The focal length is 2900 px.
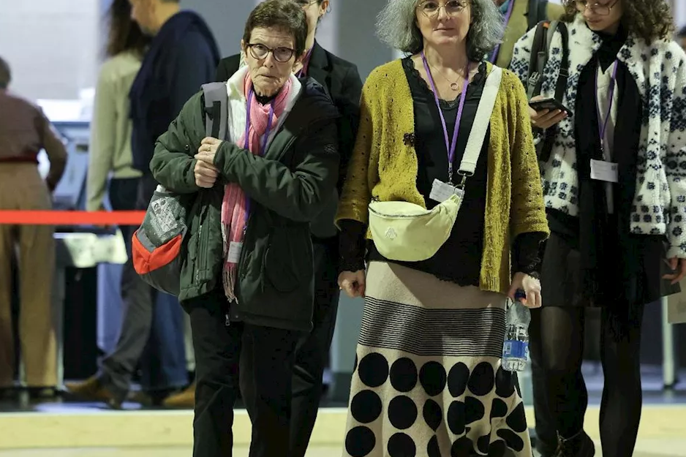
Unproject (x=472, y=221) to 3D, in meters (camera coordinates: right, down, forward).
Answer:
(0.33, -0.02, 7.50)

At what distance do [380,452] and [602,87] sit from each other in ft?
4.99

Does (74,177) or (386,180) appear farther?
(74,177)

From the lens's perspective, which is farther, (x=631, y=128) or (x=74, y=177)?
(x=74, y=177)

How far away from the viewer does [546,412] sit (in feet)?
30.1

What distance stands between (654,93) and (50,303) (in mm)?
5340

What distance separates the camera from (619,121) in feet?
27.3

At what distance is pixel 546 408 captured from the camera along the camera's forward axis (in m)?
9.12

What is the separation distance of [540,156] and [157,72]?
15.6ft

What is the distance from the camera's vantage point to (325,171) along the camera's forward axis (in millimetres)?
7644

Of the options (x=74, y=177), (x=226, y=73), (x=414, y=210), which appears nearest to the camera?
(x=414, y=210)

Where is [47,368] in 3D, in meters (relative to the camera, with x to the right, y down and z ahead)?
(-1.34, 0.63, 13.13)

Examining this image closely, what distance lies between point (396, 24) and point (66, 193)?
18.0ft

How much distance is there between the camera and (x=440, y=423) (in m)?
7.53

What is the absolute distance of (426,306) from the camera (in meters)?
7.48

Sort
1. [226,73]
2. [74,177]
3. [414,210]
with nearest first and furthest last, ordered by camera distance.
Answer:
[414,210] → [226,73] → [74,177]

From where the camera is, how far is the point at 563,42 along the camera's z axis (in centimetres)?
863

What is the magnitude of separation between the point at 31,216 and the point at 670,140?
5110 mm

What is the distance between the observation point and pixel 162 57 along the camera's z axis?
1311 cm

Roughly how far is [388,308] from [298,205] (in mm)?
353

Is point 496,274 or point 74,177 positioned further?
point 74,177

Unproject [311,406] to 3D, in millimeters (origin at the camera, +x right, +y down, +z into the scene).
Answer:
(-94, 527, 8613)

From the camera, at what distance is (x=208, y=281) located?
7542 mm
